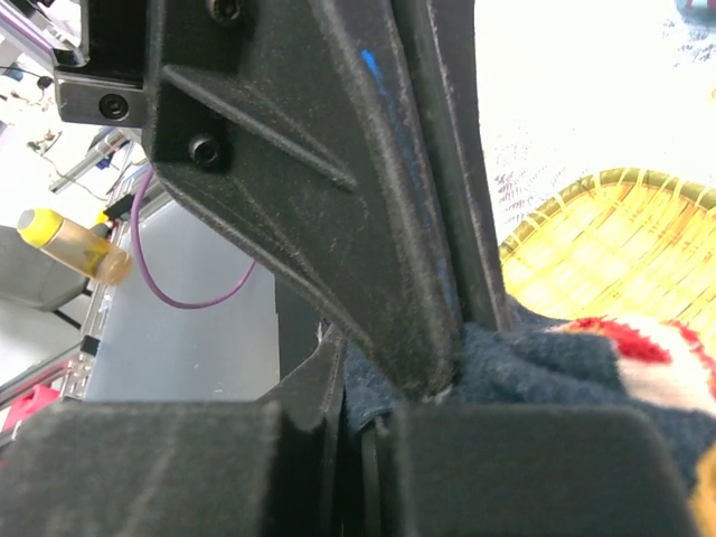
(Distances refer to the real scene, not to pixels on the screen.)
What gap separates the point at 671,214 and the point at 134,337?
0.685 meters

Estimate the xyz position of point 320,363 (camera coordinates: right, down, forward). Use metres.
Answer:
(-0.009, 0.021, 0.101)

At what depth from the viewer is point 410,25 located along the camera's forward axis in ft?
0.227

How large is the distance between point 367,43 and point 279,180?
0.030 meters

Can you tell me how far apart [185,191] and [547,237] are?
0.314 metres

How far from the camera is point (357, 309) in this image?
73 millimetres

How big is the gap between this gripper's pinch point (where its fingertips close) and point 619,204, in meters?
0.275

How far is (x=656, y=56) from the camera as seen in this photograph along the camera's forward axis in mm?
407

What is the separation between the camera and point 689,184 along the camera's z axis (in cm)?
29.2

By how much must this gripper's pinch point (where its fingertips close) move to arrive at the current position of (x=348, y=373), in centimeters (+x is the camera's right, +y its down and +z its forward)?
(0.0, 0.0, -6.6)

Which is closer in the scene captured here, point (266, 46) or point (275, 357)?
point (266, 46)

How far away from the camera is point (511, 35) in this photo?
544mm

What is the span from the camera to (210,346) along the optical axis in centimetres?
55.1

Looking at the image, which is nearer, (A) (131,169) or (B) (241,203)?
(B) (241,203)

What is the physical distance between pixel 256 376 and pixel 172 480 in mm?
464

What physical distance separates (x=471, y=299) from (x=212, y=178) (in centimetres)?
6.3

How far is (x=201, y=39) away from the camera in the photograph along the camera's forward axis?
0.086m

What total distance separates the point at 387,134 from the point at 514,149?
1.392 ft

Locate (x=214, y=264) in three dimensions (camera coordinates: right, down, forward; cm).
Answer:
(-21.3, -1.3, 64.8)

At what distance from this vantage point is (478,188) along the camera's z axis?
71mm

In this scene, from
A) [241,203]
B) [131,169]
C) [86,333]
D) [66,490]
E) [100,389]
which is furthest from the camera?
[131,169]

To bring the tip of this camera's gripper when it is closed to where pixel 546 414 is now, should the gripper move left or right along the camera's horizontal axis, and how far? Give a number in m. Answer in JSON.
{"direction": "right", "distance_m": 0.016}

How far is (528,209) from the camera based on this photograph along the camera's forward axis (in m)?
0.395

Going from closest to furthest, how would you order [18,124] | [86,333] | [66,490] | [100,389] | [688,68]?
[66,490] < [688,68] < [100,389] < [86,333] < [18,124]

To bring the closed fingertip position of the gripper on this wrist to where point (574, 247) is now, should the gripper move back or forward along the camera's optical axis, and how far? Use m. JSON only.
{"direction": "forward", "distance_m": 0.190}

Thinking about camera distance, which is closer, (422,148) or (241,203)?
(422,148)

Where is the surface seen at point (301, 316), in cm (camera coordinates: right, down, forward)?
(-6.3, 4.7, 48.6)
